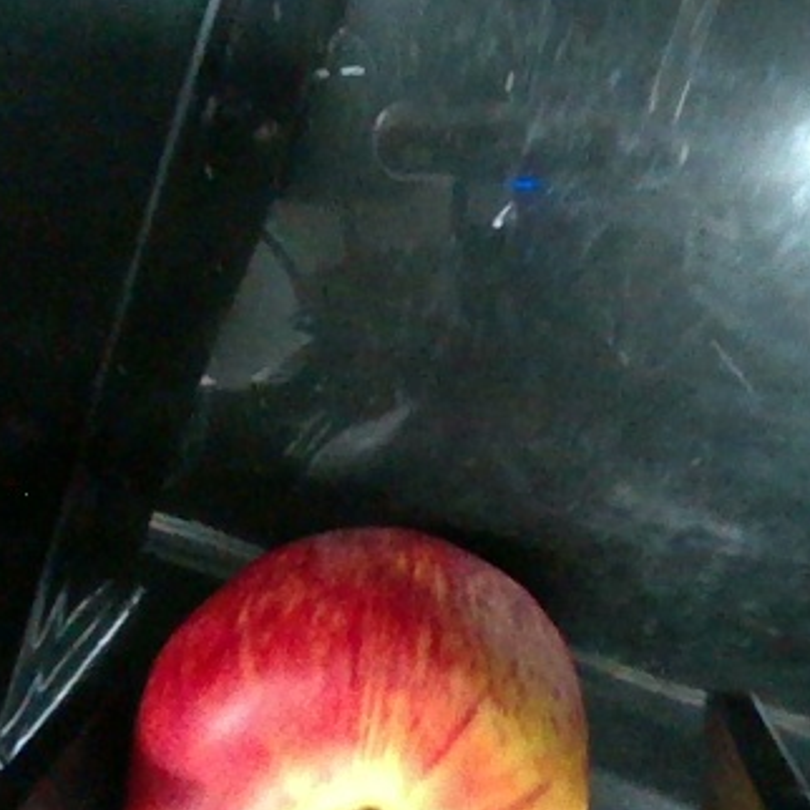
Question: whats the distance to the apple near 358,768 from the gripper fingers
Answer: 35 millimetres.

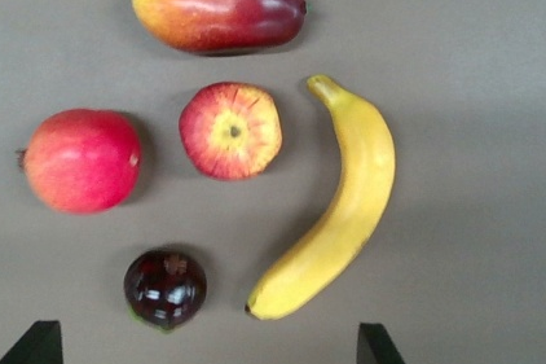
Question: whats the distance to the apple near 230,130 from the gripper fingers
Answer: 188 millimetres.

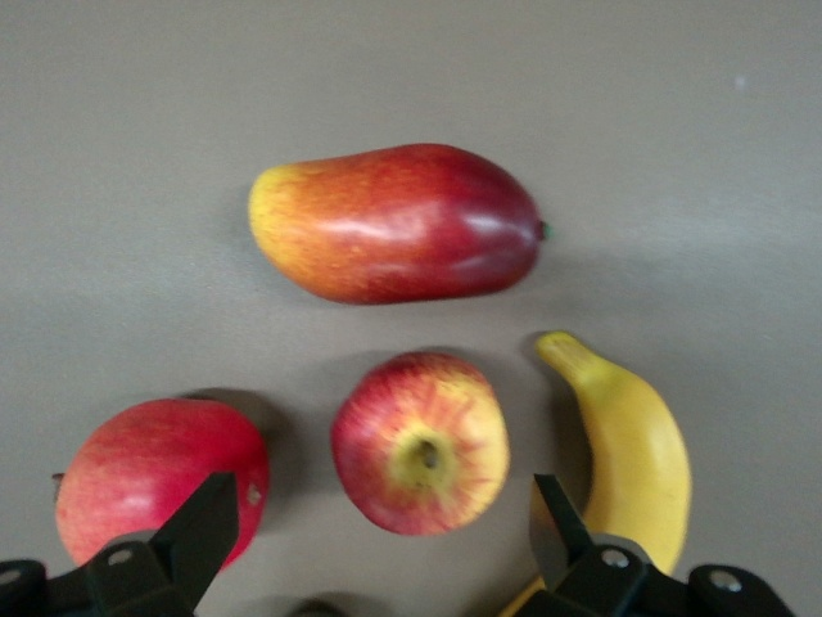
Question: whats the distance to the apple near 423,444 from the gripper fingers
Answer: 29 millimetres.

